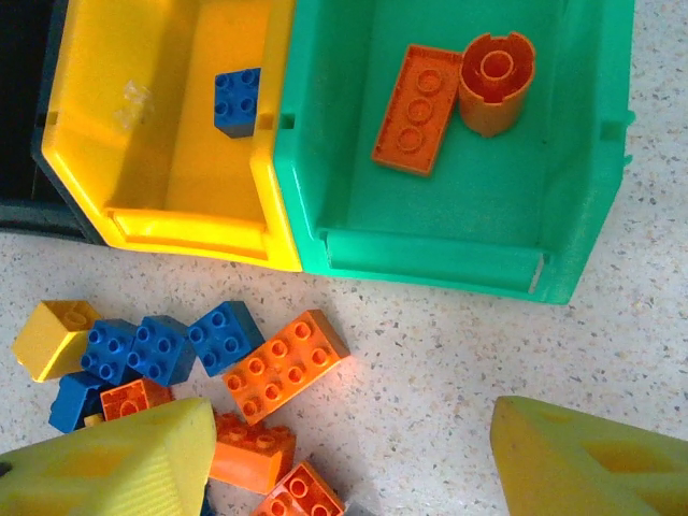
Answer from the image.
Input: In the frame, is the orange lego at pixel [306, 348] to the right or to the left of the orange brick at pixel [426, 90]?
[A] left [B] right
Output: [A]
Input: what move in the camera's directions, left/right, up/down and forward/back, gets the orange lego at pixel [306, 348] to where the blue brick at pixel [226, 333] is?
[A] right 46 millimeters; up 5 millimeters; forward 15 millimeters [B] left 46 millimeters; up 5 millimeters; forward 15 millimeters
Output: [B]
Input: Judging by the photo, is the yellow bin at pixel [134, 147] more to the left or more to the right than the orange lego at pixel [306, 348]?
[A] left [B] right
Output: [A]
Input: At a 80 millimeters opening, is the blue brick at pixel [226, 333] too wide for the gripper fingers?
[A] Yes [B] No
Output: [B]
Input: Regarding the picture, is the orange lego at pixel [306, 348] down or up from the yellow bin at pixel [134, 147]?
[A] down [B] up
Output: [A]
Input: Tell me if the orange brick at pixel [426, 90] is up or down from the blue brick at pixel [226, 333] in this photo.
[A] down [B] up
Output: [B]
